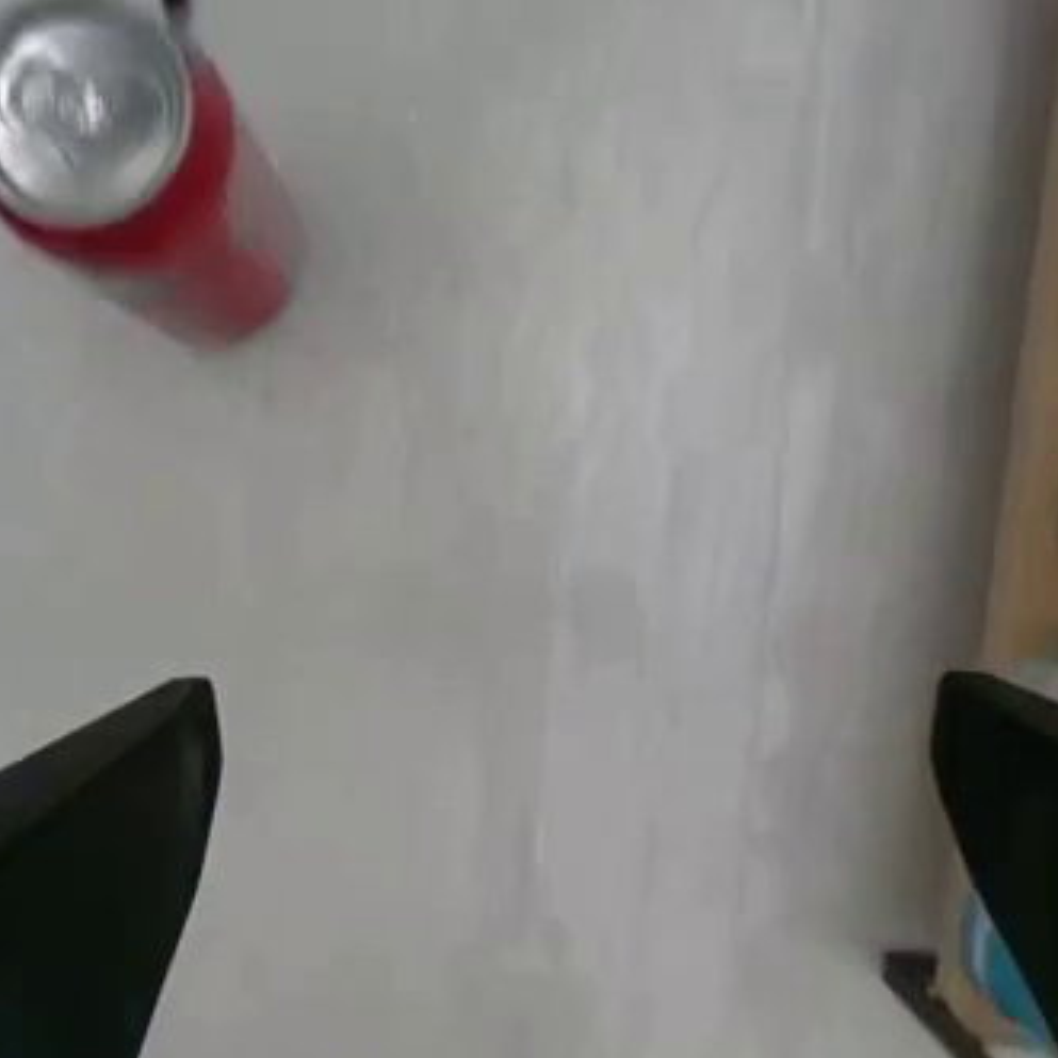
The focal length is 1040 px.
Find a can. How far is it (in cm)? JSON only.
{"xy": [132, 183], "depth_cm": 23.5}
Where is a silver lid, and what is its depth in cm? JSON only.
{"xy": [81, 75], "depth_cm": 23.3}
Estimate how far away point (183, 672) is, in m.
0.359
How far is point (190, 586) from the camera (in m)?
0.359
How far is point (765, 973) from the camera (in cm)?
36.0
